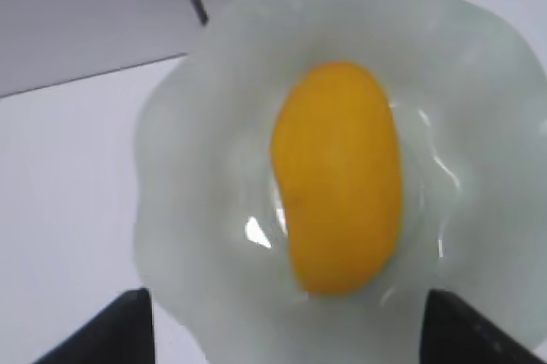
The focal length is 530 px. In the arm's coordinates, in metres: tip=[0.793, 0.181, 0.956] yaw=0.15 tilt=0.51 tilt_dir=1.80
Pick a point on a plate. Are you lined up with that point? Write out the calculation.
Plate: pixel (489, 142)
Where the gripper would land: (292, 289)
Error right in the image ≈ 0.099 m
Error up in the image ≈ 0.076 m
Image right, in the arm's axes = (cos(yaw), sin(yaw)) = (cos(0.15), sin(0.15)) = (0.989, 0.149)
Image up, in the arm's axes = (-sin(yaw), cos(yaw)) = (-0.149, 0.989)
Move = error right × image right + error up × image up = 0.099 × (0.989, 0.149) + 0.076 × (-0.149, 0.989) = (0.087, 0.090) m
Target = tip + move = (0.793, 0.181) + (0.087, 0.090) = (0.880, 0.271) m
Length of the move = √(0.087² + 0.090²) = 0.125 m
Lined up (within 0.02 m)? 0.125 ≥ 0.02, so no
